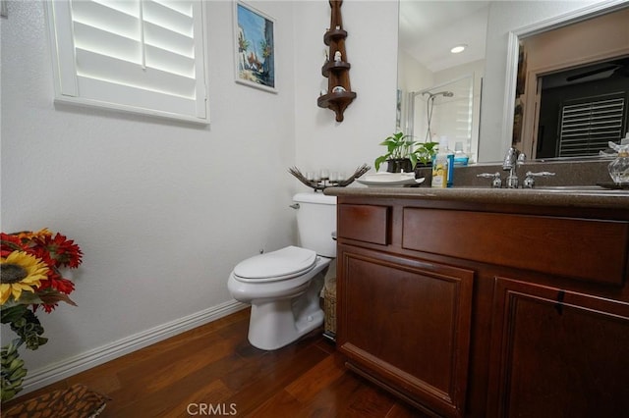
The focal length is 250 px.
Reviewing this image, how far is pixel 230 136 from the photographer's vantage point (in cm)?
154

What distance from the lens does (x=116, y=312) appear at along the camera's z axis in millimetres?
1203

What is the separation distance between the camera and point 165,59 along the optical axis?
1.26m

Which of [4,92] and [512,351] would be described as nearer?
[512,351]

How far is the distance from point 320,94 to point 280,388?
5.38ft

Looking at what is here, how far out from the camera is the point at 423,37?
1.33 metres

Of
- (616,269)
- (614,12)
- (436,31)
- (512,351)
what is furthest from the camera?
(436,31)

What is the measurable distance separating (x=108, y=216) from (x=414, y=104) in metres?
1.61

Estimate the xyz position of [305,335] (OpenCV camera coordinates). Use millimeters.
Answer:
(-51, 686, 1384)

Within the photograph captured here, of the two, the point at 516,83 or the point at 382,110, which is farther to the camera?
the point at 382,110

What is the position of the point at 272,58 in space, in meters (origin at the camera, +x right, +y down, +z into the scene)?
(-0.28, -1.03, 1.74)

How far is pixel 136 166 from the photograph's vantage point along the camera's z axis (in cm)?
122

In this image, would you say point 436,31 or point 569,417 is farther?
point 436,31

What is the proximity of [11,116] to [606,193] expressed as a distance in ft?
5.90

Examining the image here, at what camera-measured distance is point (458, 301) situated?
28.9 inches

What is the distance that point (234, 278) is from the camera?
1160 millimetres

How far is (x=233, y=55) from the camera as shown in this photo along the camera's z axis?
1.51 m

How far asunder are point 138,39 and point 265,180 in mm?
945

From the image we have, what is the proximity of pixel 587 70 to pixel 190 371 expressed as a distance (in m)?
2.01

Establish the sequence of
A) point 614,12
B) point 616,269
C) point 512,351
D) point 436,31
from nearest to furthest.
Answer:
point 616,269 → point 512,351 → point 614,12 → point 436,31

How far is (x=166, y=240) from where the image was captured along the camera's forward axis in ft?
4.40

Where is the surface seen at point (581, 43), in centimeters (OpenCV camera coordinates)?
(100, -62, 96)

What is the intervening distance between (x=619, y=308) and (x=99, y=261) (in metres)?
1.72
